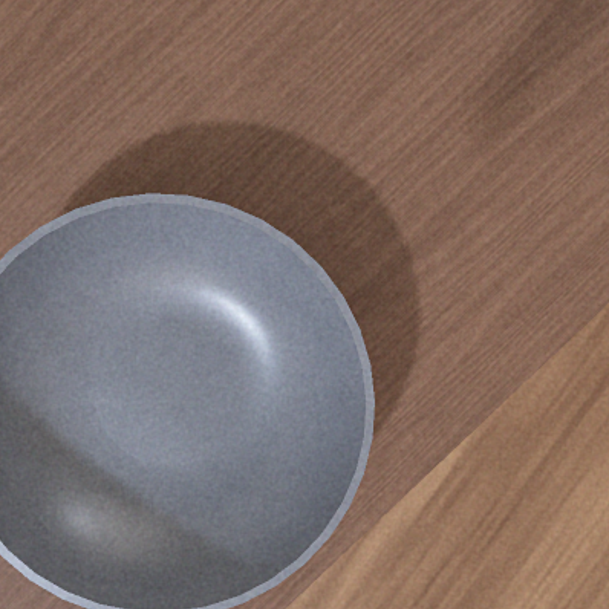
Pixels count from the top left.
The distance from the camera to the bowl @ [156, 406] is 280 mm.
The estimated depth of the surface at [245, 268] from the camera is 268 mm.
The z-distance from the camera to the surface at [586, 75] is 295 mm.
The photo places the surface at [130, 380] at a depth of 278 mm.
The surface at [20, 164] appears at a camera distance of 274 mm.
